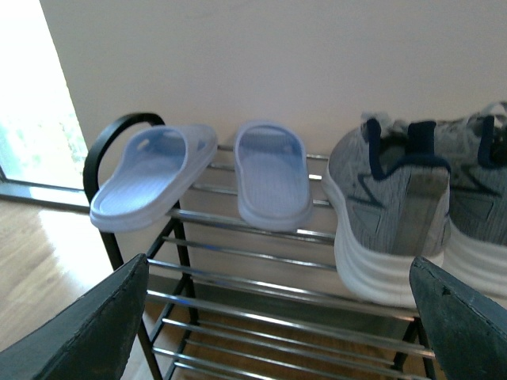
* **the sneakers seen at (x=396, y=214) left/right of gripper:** right
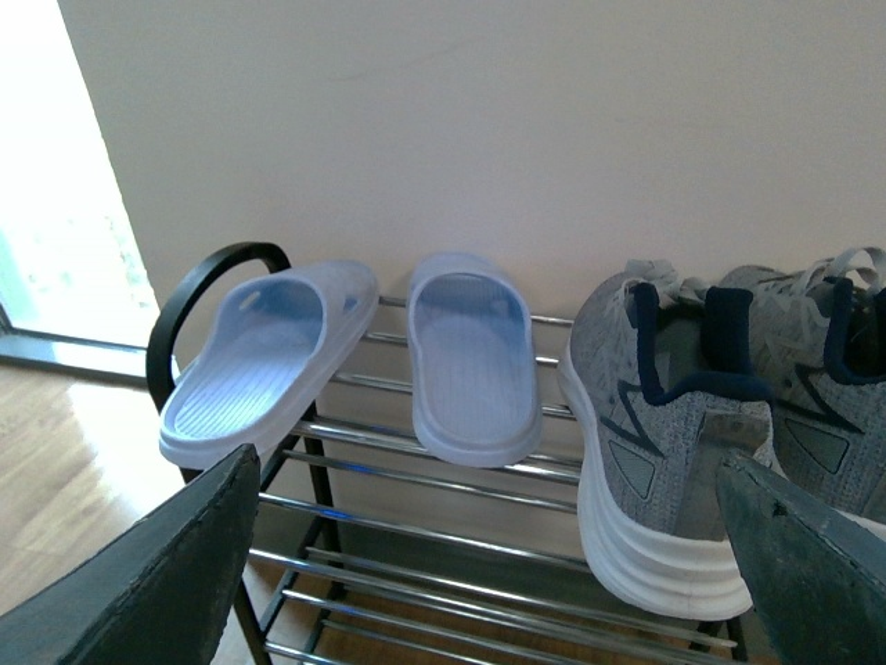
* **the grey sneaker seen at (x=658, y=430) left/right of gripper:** right
